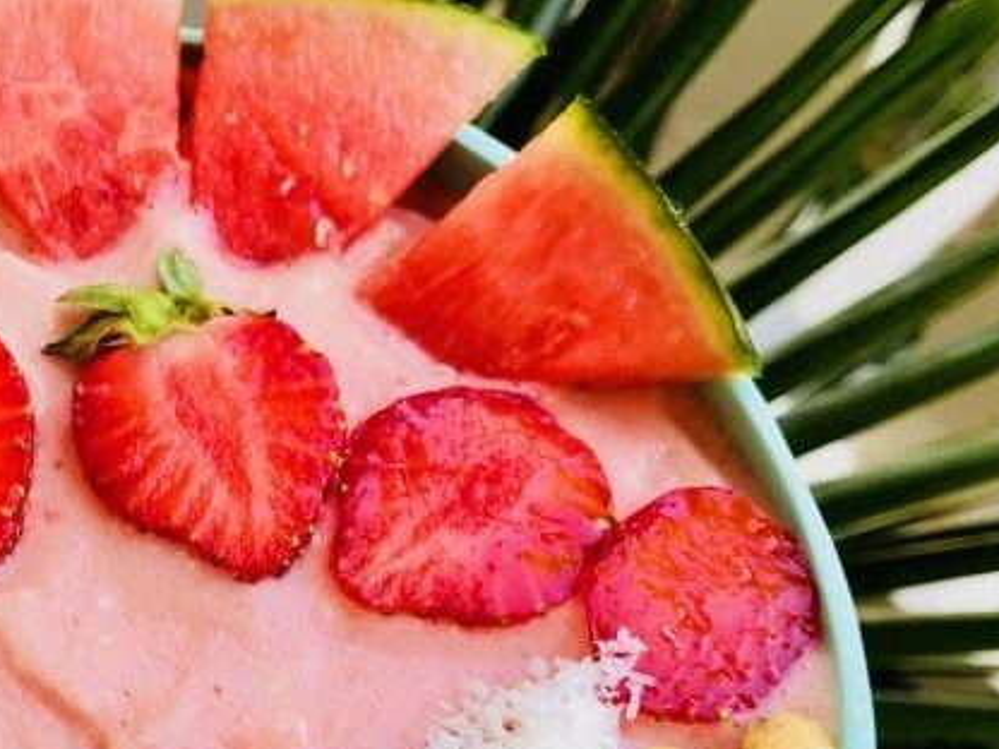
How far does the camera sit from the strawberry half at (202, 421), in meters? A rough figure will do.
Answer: 0.29 m
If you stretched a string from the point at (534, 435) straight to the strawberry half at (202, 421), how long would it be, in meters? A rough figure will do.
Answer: 0.04 m
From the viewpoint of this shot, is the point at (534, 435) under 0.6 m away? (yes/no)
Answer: yes
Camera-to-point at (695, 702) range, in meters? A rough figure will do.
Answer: 0.29 m
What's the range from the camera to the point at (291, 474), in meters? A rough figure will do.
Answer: 0.29 m
